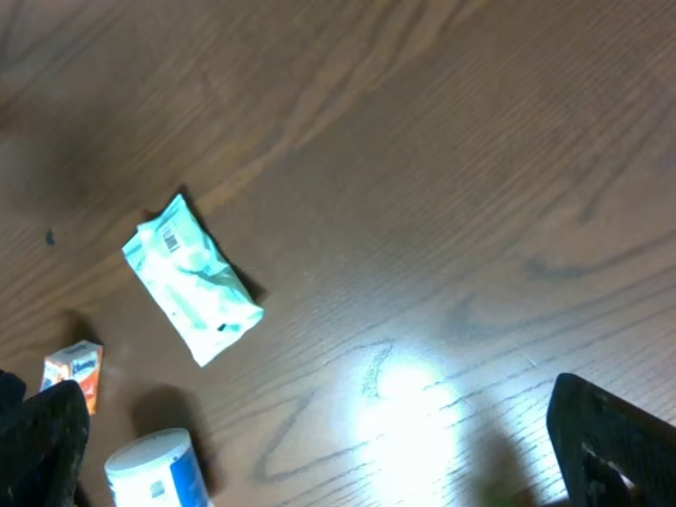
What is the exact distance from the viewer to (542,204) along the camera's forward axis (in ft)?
1.17

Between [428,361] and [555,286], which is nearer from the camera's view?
[555,286]

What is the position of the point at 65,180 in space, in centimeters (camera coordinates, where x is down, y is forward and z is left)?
(-7.0, 42.0, 26.1)

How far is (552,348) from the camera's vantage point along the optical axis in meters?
0.37

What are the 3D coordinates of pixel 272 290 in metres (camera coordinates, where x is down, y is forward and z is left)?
(0.033, 0.401, 0.058)

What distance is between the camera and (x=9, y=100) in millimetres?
417

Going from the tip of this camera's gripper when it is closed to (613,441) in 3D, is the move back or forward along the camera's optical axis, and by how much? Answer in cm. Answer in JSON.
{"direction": "back", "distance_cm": 1.7}

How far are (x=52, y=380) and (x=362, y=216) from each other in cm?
31.3

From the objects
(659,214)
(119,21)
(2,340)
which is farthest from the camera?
(2,340)

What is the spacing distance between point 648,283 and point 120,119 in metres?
0.46

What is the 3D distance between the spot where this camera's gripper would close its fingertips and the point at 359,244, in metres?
0.29

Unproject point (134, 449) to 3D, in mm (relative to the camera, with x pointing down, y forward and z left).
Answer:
(180, 406, 186)

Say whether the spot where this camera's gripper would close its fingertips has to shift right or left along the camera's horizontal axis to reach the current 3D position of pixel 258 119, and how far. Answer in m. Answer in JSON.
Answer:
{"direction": "left", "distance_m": 0.061}

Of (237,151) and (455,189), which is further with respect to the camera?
(237,151)

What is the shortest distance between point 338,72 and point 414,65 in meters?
0.06

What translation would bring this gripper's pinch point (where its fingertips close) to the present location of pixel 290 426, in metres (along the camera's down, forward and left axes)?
(0.123, 0.322, 0.037)

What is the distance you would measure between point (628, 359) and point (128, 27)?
0.50m

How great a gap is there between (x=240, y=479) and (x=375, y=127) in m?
0.35

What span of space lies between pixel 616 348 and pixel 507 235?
0.12 metres

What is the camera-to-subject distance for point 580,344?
36.8 centimetres

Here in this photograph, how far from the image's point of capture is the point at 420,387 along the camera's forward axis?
1.288 feet

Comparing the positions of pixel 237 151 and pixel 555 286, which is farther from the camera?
pixel 237 151

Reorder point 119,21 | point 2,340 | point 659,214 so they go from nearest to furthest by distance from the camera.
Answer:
1. point 659,214
2. point 119,21
3. point 2,340

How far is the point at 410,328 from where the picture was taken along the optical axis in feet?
1.27

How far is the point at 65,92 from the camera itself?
407 mm

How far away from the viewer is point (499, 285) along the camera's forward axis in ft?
1.22

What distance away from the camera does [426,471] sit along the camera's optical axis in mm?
402
